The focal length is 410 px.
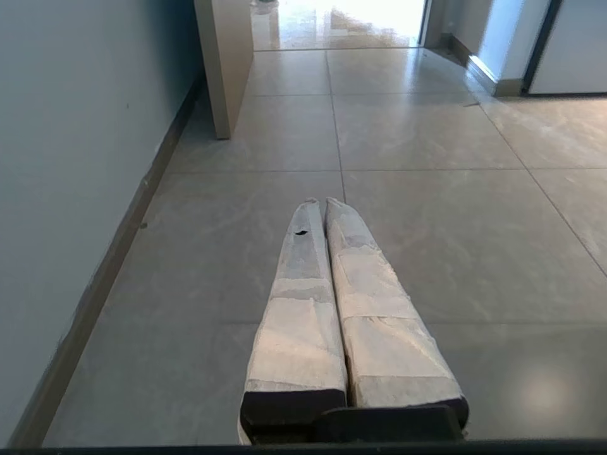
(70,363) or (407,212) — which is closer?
(70,363)

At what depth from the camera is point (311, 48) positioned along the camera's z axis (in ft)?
7.595

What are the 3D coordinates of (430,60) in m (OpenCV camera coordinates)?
(0.644, -0.851, 2.139)

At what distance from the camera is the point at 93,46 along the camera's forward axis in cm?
91.7

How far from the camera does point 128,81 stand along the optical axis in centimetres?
110.8

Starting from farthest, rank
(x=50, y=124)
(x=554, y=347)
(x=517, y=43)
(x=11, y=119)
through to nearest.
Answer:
(x=517, y=43), (x=554, y=347), (x=50, y=124), (x=11, y=119)

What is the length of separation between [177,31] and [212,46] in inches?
15.84

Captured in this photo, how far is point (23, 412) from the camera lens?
2.101ft

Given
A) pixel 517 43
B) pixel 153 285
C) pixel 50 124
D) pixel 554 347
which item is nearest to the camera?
pixel 50 124

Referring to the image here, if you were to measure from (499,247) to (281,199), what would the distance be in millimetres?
607

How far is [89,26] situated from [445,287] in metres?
1.002

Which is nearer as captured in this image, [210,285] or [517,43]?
[210,285]

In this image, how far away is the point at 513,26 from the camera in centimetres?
164.6

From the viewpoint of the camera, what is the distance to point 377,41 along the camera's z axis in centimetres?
239.0

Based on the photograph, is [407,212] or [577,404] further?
[407,212]

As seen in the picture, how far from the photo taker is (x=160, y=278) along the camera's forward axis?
996mm

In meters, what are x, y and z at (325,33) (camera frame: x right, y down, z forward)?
(0.130, -1.171, 2.517)

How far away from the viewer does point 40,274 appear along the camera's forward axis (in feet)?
2.294

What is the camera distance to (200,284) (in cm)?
98.0

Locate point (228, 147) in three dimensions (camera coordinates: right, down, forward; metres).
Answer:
(-0.271, -0.287, 1.482)

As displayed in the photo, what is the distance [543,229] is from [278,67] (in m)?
1.465

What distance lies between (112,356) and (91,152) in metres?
0.446

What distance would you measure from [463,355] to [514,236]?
42.8cm
